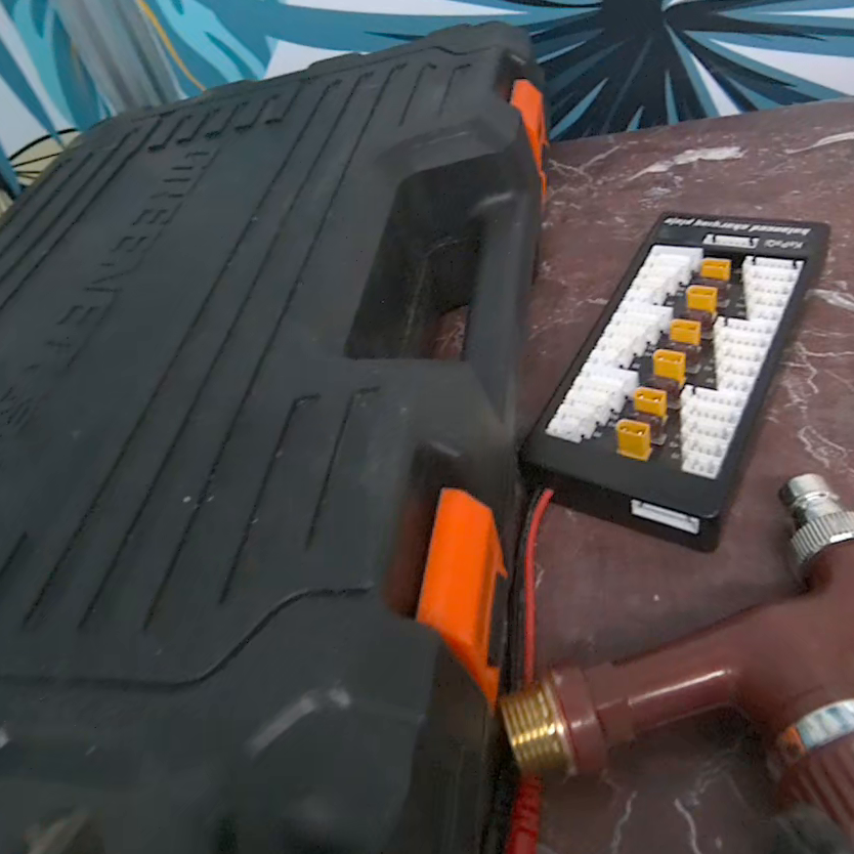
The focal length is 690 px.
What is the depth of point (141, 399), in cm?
21.2
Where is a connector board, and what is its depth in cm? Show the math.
Pixel: (640, 437)
Endpoints: (596, 326), (766, 390)
Span in the image = sqrt((766 - 596)**2 + (390 - 326)**2) = 182 px
Actual span ~ 6.4 cm
Distance = focal length * actual span / span in the image = 690 * 6.4 / 182 = 24.3 cm
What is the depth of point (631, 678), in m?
0.172
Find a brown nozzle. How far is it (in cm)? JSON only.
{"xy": [776, 664], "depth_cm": 16.3}
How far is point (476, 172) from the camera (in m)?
0.274
